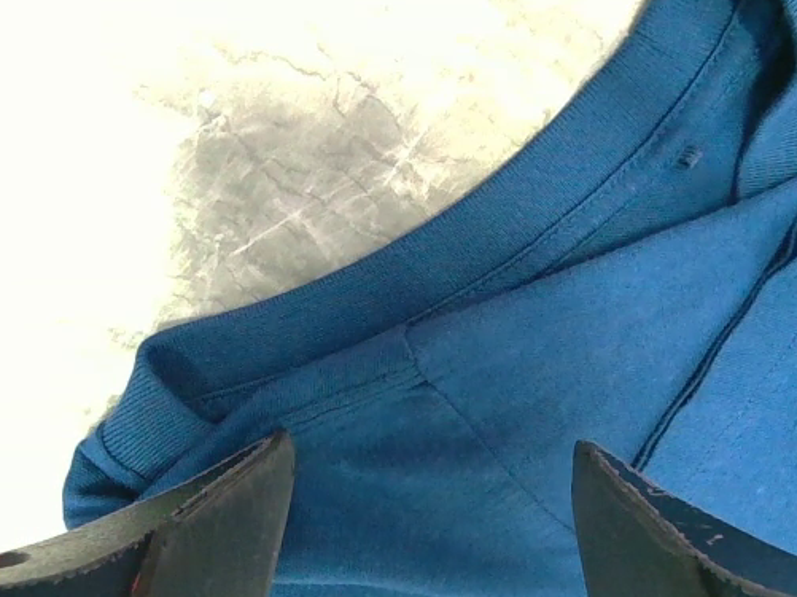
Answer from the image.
Q1. How far are the gripper fingertips from the blue cloth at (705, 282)? Give it in centimetres.
A1. 8.1

